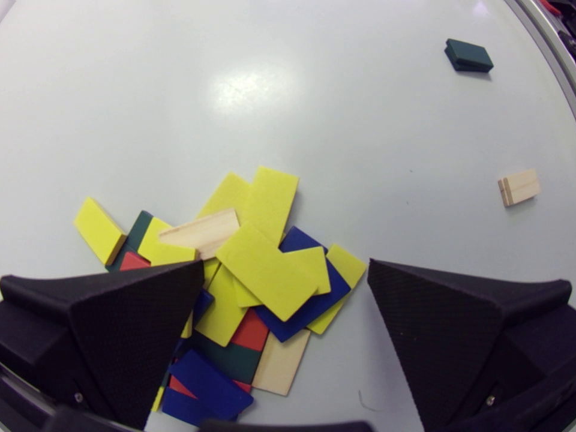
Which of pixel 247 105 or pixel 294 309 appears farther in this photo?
pixel 247 105

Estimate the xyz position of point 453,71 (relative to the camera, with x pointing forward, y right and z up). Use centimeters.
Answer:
(15.7, 12.7, 10.6)

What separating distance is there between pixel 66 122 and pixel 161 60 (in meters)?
0.089

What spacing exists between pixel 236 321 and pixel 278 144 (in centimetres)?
9.4

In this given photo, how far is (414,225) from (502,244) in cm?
7.3

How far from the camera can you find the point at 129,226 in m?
0.137

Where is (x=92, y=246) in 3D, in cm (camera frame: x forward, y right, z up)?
(12.5, -11.0, -1.9)

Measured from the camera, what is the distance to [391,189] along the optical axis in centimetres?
14.2

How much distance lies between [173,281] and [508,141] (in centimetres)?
22.7

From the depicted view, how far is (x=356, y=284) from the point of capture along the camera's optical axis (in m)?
0.134

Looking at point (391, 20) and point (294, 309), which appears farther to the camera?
point (391, 20)

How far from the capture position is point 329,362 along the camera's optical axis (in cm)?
12.8

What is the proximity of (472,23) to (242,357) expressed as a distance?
0.331 meters

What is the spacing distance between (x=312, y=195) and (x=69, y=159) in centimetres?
16.8

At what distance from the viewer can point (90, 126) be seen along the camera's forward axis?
5.78 inches

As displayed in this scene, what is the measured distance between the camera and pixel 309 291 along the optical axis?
11.3 cm

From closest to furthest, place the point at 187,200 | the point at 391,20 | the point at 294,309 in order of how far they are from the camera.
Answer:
the point at 294,309, the point at 187,200, the point at 391,20

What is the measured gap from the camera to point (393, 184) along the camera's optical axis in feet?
0.468

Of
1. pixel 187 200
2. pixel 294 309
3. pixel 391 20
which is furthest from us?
pixel 391 20

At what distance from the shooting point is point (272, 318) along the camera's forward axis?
12.0 centimetres

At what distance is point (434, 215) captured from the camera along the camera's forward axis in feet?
0.460

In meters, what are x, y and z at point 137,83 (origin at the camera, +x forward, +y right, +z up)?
(0.152, -0.104, 0.090)

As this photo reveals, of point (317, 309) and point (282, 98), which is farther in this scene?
point (282, 98)
